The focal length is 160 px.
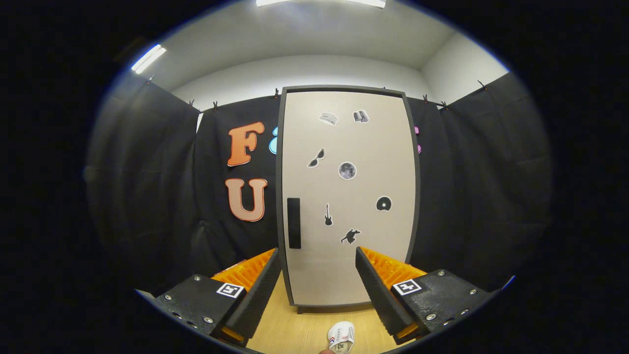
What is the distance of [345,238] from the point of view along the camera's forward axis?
0.390 metres

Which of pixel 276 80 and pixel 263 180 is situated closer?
pixel 263 180

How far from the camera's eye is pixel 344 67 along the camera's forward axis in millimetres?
1352

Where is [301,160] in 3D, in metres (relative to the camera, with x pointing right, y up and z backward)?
(-0.042, 0.065, -0.394)

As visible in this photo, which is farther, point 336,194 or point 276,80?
point 276,80

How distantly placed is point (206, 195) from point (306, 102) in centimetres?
97.7

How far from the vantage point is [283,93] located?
0.400 metres

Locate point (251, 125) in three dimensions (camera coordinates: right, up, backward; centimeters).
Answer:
(-45.4, 45.3, -95.8)

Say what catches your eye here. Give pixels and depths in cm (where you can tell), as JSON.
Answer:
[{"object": "closed cabinet door", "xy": [347, 197], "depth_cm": 38.9}, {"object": "shoe", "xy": [341, 337]}]

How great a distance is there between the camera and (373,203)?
38.7 cm

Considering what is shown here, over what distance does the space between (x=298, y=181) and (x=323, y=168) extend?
0.231ft

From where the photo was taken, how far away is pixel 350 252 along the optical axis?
1.285 ft

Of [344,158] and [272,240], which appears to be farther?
[272,240]

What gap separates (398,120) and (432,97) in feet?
5.691

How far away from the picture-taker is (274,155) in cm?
92.4

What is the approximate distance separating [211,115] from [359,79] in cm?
150.4

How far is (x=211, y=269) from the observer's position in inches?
31.45

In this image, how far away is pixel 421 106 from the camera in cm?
94.6
